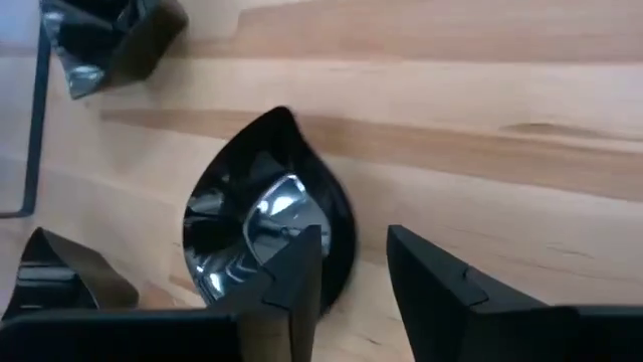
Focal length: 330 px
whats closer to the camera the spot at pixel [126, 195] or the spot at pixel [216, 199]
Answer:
the spot at pixel [216, 199]
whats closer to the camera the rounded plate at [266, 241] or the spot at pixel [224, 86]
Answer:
the rounded plate at [266, 241]
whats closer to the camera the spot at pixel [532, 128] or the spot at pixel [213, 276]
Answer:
the spot at pixel [532, 128]
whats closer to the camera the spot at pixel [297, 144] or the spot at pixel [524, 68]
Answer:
the spot at pixel [524, 68]
